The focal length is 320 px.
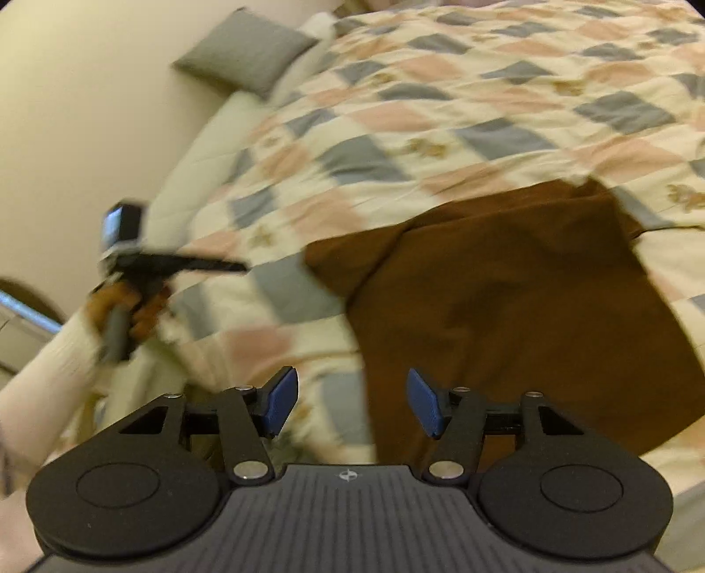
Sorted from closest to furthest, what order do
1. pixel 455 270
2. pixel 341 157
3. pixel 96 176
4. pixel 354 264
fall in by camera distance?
pixel 455 270 → pixel 354 264 → pixel 341 157 → pixel 96 176

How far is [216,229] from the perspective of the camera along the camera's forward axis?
0.73 meters

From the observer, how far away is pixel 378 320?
47.6 cm

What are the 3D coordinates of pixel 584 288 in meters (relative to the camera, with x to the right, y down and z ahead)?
(0.285, -0.010, 0.327)

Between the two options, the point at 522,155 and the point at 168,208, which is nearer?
the point at 522,155

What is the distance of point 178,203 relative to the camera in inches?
34.68

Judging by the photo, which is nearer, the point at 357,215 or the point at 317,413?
the point at 317,413

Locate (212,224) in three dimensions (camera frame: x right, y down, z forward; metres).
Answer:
(-0.342, -0.179, 0.752)

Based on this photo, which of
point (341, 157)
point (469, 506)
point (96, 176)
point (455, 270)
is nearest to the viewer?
point (469, 506)

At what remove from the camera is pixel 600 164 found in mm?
375

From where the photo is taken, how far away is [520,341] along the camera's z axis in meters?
0.35

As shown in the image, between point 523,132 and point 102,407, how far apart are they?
54.68 inches

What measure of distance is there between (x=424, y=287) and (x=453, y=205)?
0.15m

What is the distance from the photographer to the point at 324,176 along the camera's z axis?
0.63 metres

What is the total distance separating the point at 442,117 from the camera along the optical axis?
0.58 m

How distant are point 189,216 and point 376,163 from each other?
605mm

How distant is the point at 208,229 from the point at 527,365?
734 mm

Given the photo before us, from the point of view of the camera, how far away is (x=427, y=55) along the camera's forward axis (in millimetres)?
694

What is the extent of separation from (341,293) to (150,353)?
26.74 inches

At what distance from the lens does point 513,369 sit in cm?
34.1

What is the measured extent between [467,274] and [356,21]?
1167mm

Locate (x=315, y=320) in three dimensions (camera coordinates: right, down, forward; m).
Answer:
(-0.058, 0.040, 0.543)
